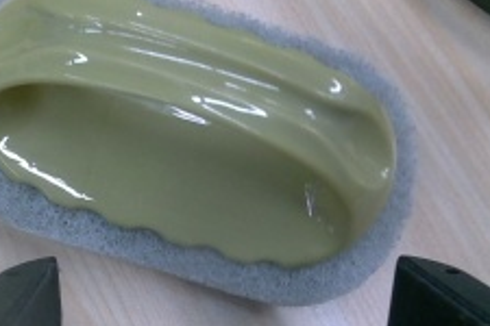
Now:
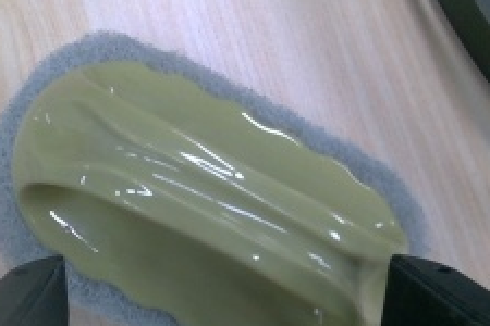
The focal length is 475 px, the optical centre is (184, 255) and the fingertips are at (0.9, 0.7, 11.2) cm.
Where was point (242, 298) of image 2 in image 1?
[227, 195]
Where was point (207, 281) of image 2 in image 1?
[187, 182]
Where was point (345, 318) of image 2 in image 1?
[338, 181]
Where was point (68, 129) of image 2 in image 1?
[13, 25]
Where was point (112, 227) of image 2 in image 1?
[80, 137]
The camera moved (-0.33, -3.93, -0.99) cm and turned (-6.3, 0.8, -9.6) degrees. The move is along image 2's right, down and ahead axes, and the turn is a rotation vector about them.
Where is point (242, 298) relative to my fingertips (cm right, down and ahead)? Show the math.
Same point in image 1: (227, 195)
Lens distortion: small
With the camera's turn undone = (227, 195) rotated by (6.3, -0.8, 9.6) degrees = (235, 149)
Disparity in y = 149 − 298 = -149 px
Pixels from centre = 149 − 255 = -106 px
Depth = (focal length × move down − pixels from centre × move ahead) ÷ disparity = (475 × (-3.93) − (-106) × (-0.99)) ÷ (-149) = (-1866.75 − 104.94) ÷ (-149) = -1971.69 ÷ (-149) = 13.2 cm
Right of the camera = (x − centre x) × depth ÷ focal length = (242 − 184) × 13.2 ÷ 475 = 1.6 cm
Down from the camera = (y − centre y) × depth ÷ focal length = (298 − 255) × 13.2 ÷ 475 = 1.2 cm
From the fingertips = (right, down, depth) − fingertips = (1.6, 1.2, 13.2) − (0.9, 0.7, 11.2) = (0.7, 0.5, 2.0) cm
Would the fingertips close on that exact spot? no
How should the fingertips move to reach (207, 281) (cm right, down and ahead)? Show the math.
Same point in image 1: (187, 182)
Lens distortion: small
With the camera's turn undone = (187, 182) rotated by (6.3, -0.8, 9.6) degrees = (197, 129)
Disparity in y = 129 − 281 = -152 px
Pixels from centre = 129 − 255 = -126 px
Depth = (focal length × move down − pixels from centre × move ahead) ÷ disparity = (475 × (-3.93) − (-126) × (-0.99)) ÷ (-152) = (-1866.75 − 124.74) ÷ (-152) = -1991.49 ÷ (-152) = 13.1 cm
Right of the camera = (x − centre x) × depth ÷ focal length = (207 − 184) × 13.1 ÷ 475 = 0.6 cm
Down from the camera = (y − centre y) × depth ÷ focal length = (281 − 255) × 13.1 ÷ 475 = 0.7 cm
From the fingertips = (right, down, depth) − fingertips = (0.6, 0.7, 13.1) − (0.9, 0.7, 11.2) = (-0.3, 0.0, 1.9) cm
Would the fingertips close on that exact spot? no
